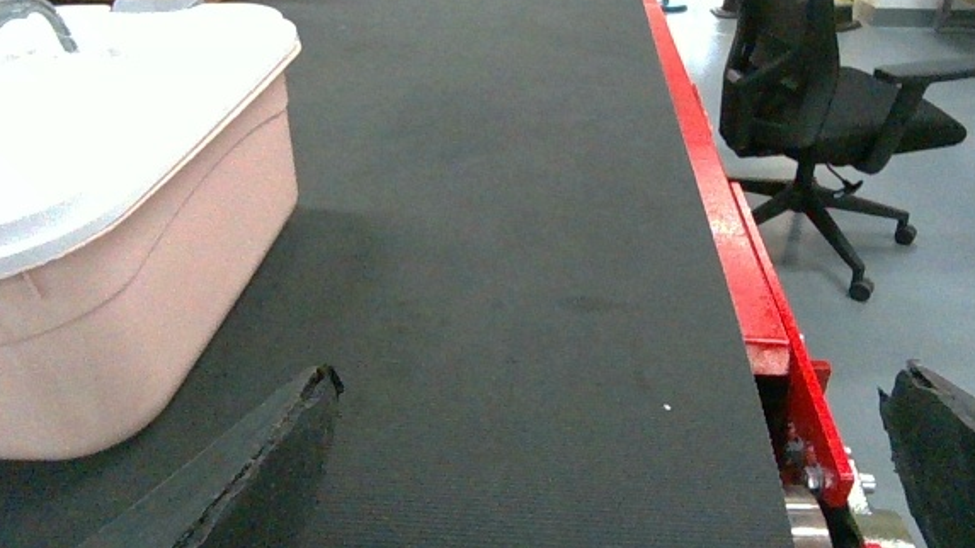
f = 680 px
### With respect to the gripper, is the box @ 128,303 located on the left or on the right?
Left.

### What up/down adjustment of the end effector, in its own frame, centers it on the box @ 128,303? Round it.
12 cm down.

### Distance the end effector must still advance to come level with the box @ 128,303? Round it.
Roughly 18 cm.

